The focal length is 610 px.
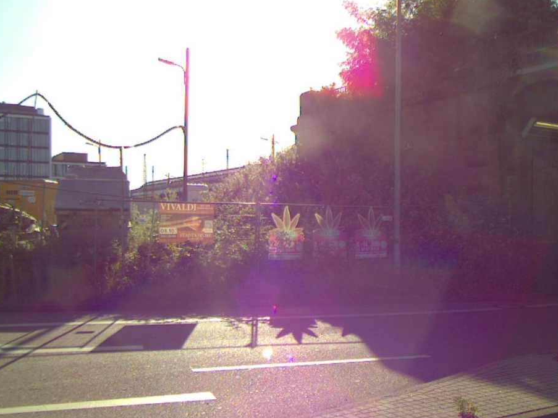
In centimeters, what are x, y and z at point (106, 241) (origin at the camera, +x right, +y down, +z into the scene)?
(-386, 70, 1355)

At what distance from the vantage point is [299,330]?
9.16m

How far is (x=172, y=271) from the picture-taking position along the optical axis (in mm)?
12414

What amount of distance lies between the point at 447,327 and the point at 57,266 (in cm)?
773

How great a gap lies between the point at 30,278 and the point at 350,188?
346 inches

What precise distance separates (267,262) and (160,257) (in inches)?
101

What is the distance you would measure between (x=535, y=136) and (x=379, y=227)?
5274 mm

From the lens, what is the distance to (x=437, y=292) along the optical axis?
13.9 m

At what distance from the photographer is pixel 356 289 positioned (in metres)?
13.3

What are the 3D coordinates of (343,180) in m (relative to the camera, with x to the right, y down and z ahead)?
(1.84, -0.79, 17.57)

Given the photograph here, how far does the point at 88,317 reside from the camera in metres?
9.85

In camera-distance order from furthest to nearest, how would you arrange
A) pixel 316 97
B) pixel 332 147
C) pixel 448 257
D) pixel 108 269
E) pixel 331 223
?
1. pixel 316 97
2. pixel 332 147
3. pixel 448 257
4. pixel 331 223
5. pixel 108 269

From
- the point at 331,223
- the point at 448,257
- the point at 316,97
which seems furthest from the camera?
the point at 316,97

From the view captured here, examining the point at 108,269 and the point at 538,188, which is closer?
the point at 108,269

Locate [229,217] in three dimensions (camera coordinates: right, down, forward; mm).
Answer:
(-1349, 220, 16432)

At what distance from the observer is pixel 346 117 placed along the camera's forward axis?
21770 mm

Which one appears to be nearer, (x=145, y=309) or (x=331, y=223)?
(x=145, y=309)

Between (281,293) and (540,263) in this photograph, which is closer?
(281,293)

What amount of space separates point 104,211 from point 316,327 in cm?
724

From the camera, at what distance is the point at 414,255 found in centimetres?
1471

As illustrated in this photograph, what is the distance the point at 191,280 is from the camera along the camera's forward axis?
12384mm

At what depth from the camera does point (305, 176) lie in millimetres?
19143

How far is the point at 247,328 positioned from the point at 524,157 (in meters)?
10.4
